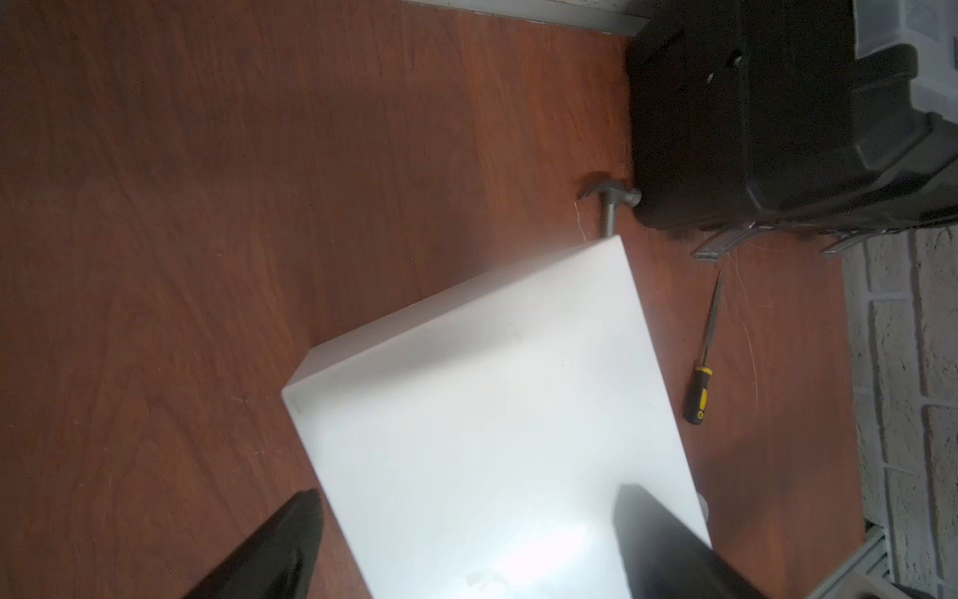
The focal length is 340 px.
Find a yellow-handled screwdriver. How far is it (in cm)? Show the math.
Position in the image: (696, 398)
Edges: (692, 423), (720, 271)
Apparent span = √((720 - 692)² + (423 - 271)²) = 155 px
True span ≈ 17.5 cm
Depth = focal length × true span / apparent span = 340 × 17.5 / 155 = 38.4 cm
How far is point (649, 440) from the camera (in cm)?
17.1
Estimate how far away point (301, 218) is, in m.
0.239
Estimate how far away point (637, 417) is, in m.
0.169
